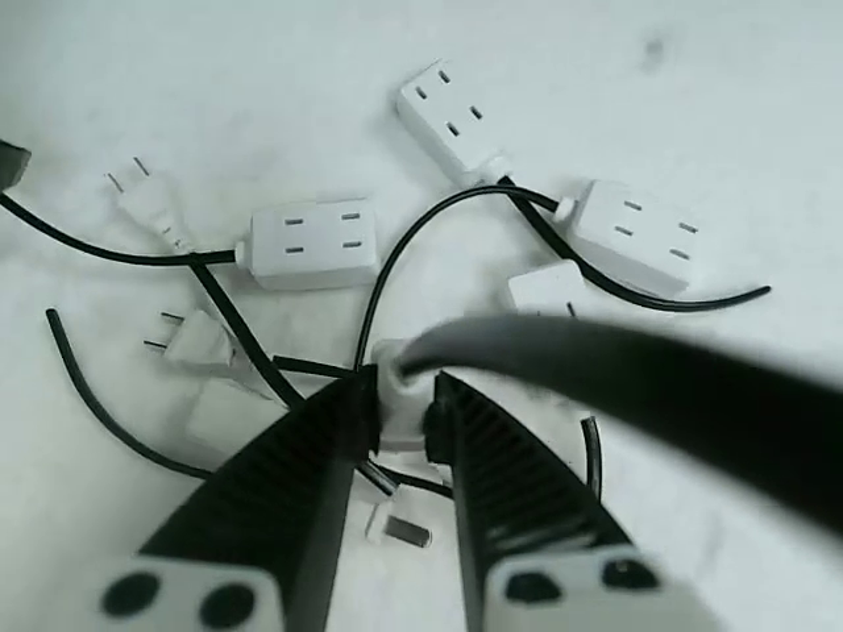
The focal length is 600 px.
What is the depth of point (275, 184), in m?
0.27
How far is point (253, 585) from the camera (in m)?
0.07
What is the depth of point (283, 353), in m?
0.24
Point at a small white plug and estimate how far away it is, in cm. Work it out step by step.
Location: (299, 246)
Edges: (235, 251), (375, 242)
Span in pixels = √((375 − 235)² + (251 − 242)²) = 140 px
Real span ≈ 5.7 cm
Depth = focal length × real span ÷ span in pixels = 600 × 5.7 ÷ 140 = 24.4 cm
